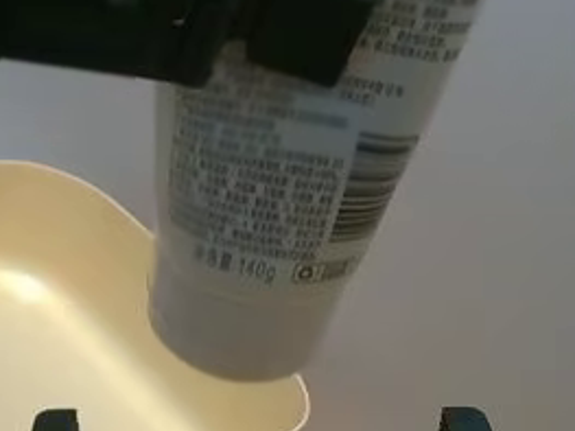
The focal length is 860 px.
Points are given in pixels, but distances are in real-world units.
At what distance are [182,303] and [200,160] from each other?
0.130ft

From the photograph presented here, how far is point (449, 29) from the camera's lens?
0.157 metres

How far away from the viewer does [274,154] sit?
168 mm

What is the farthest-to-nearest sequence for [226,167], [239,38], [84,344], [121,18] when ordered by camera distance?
[84,344] → [226,167] → [239,38] → [121,18]

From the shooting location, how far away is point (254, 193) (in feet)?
0.570

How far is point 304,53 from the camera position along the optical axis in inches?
6.01

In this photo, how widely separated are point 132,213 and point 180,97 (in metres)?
0.400

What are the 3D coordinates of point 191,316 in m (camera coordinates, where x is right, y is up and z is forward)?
(-0.022, -0.023, 0.197)

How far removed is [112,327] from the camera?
531 millimetres

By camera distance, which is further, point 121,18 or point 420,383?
point 420,383

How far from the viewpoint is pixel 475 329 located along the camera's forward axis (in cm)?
43.4

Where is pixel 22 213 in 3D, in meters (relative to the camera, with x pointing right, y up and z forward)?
(-0.168, 0.001, 0.535)

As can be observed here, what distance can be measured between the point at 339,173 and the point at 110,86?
42.4cm

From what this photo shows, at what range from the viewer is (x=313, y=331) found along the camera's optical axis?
7.98 inches

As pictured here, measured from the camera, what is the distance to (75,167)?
59.1cm

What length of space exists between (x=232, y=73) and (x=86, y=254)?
0.403 m

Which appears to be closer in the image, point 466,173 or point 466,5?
point 466,5

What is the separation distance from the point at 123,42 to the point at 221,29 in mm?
15

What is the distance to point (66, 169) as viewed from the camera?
1.953 ft

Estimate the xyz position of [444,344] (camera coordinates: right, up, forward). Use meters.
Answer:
(0.079, -0.066, 0.444)

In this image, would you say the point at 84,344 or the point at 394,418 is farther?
the point at 84,344

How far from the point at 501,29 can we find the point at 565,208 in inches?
3.56

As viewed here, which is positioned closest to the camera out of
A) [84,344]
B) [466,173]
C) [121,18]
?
[121,18]
